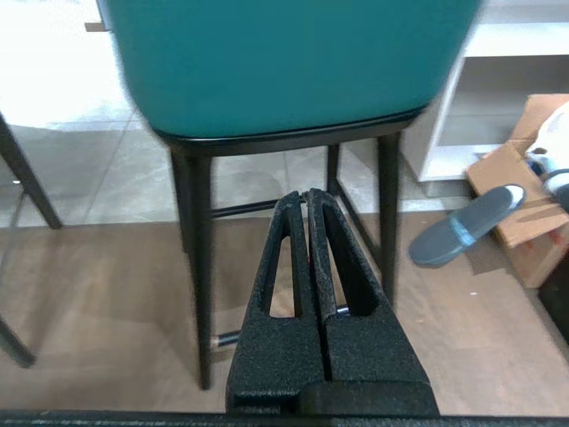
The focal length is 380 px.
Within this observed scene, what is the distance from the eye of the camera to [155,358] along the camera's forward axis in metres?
0.77

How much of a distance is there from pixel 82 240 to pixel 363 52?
925 mm

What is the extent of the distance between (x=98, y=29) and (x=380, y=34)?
242.0 cm

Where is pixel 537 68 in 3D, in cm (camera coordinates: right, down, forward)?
(78.9, -45.2, 119.3)

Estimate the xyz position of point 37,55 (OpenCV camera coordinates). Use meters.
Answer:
(-1.290, -0.824, 1.957)

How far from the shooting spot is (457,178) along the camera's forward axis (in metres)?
1.06

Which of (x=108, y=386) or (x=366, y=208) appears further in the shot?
(x=366, y=208)

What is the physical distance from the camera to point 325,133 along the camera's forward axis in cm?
41.4

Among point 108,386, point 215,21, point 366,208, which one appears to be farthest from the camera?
point 366,208

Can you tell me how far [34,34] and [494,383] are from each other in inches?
107.28

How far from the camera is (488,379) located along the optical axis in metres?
0.75

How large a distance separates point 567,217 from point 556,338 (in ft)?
0.86

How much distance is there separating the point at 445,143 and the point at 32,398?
4.013ft

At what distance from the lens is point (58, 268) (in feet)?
3.07

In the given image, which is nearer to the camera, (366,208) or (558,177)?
(558,177)

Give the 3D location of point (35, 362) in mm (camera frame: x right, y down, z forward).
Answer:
(-509, 305, 764)

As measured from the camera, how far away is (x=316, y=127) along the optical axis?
40.9cm

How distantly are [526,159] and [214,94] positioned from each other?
0.86 m

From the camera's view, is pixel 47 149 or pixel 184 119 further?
pixel 47 149

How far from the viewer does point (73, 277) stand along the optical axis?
918 millimetres

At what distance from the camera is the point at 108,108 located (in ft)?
5.04

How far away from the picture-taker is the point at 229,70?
1.097 feet

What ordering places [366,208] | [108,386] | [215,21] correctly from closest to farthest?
[215,21] → [108,386] → [366,208]
